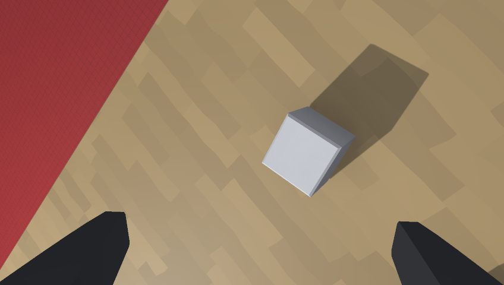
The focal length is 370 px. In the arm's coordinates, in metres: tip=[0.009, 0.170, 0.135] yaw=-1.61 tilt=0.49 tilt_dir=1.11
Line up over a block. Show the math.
Block: pixel (307, 149)
Going straight down, the gripper lands at: (369, 134)
Offset right in the image: about -0.030 m
Offset up in the image: about -0.006 m
Image right, in the arm's axes = (cos(yaw), sin(yaw)) = (cos(-1.61), sin(-1.61)) = (-0.039, -0.999)
Image up, in the arm's axes = (-sin(yaw), cos(yaw)) = (0.999, -0.039)
Move = offset right * image right + offset up * image up = -0.030 * (-0.039, -0.999) + (-0.006) * (0.999, -0.039) = (-0.005, 0.030) m
Goal = tip + move = (0.009, 0.170) + (-0.005, 0.030) = (0.004, 0.200) m
Length of the move = sqrt((-0.005)^2 + 0.030^2) = 0.030 m
Lined up before moving (within 0.02 m)? 0.030 >= 0.02, so no
